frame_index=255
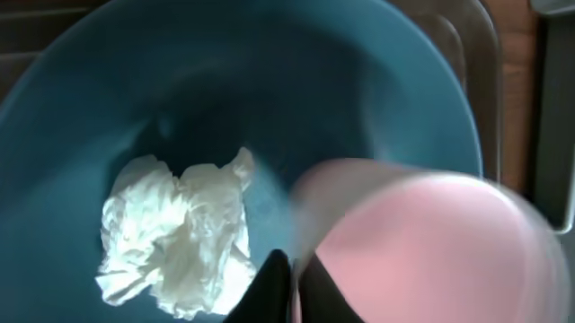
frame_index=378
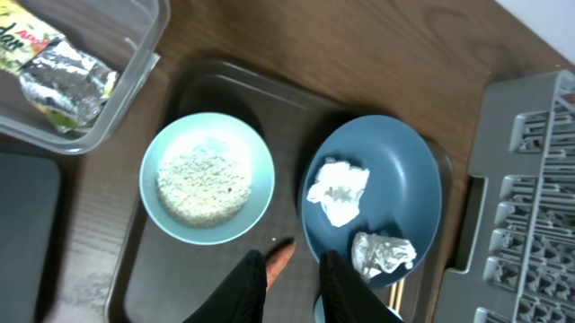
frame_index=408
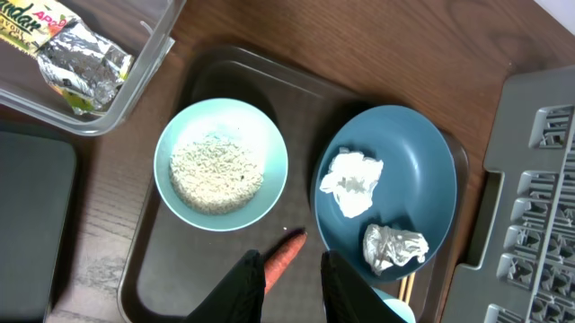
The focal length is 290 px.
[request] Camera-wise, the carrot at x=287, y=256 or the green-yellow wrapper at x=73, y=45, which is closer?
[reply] The green-yellow wrapper.
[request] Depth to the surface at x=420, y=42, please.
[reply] 41 cm.
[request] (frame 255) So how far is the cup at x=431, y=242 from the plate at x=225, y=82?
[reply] 12 cm.
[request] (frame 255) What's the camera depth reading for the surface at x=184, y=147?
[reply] 14 cm.
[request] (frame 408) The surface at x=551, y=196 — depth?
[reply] 37 cm.
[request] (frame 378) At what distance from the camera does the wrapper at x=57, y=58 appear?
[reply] 25 cm.
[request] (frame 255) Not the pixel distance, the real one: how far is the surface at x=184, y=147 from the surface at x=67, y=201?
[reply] 5 cm.
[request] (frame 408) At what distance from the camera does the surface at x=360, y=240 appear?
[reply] 37 cm.
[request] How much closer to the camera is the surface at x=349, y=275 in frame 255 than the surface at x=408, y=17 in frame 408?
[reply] 27 cm.
